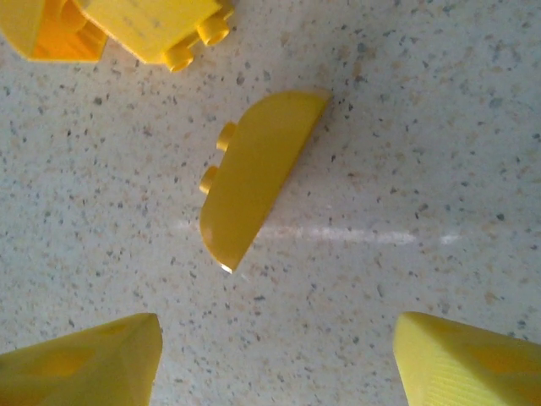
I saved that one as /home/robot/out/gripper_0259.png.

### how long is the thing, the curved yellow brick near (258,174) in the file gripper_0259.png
57 mm.

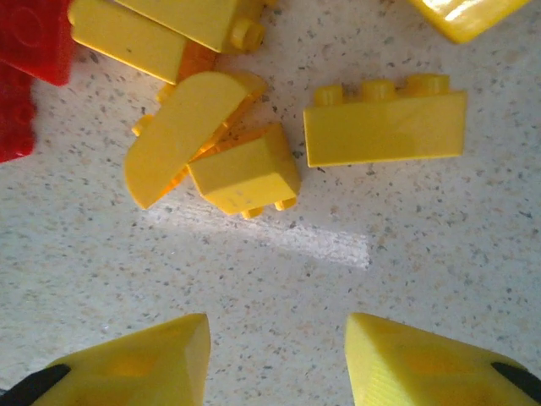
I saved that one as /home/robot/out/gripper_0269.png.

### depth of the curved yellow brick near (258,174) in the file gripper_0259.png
98 mm.

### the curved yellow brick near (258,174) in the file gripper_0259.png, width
20 mm.

